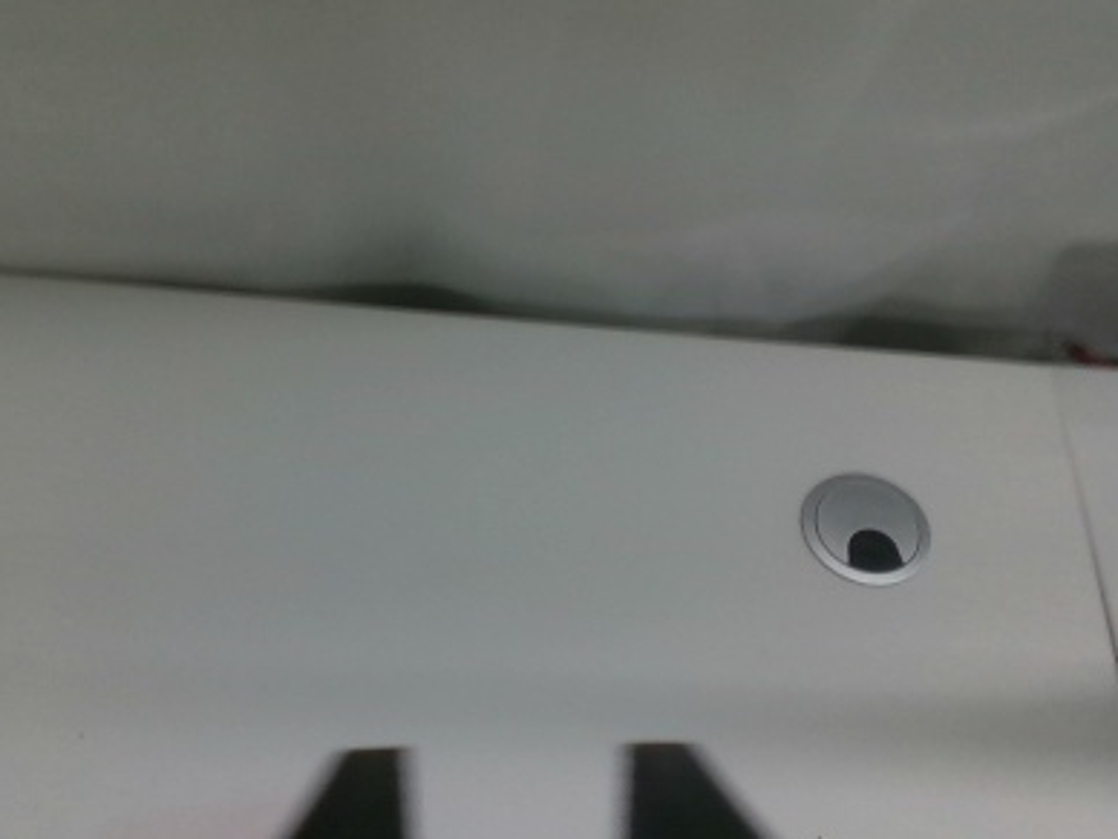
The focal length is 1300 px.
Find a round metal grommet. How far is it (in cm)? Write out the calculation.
Position in the image: (862, 517)
Opposite edges: (810, 492), (918, 564)
Size in the image = √((918 - 810)² + (564 - 492)²) = 130 px
Actual size ≈ 5.6 cm
Depth = focal length × actual size / size in the image = 1300 × 5.6 / 130 = 56.0 cm
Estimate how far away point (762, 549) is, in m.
0.57
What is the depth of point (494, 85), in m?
0.54
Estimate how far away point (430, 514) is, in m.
0.56
